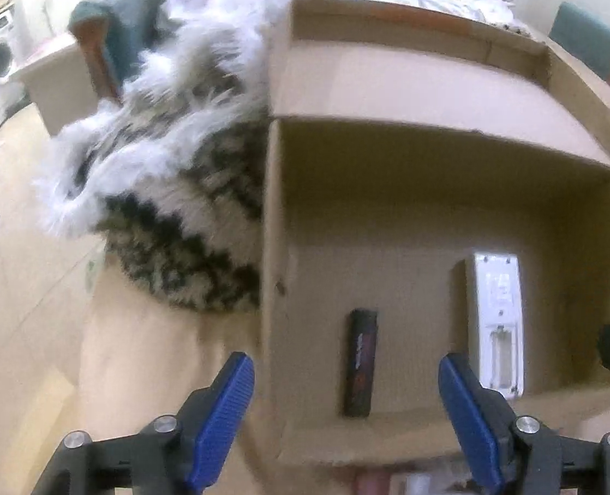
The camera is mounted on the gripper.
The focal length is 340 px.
Can you tell how far the point at (x=530, y=354) is from the camera? Answer: 232 millimeters
Can you tell how far the point at (x=88, y=427) is from the camera? Answer: 208 millimeters
Can you tell how far the point at (x=286, y=493) is from the camera? Answer: 185 millimeters
Can you tell how far the point at (x=131, y=231) is from the camera? Answer: 258 millimeters
Can you tell how far the point at (x=484, y=437) is from the camera? Answer: 64 millimeters
Can you tell how far the point at (x=608, y=94) is from the camera? Answer: 682 millimeters
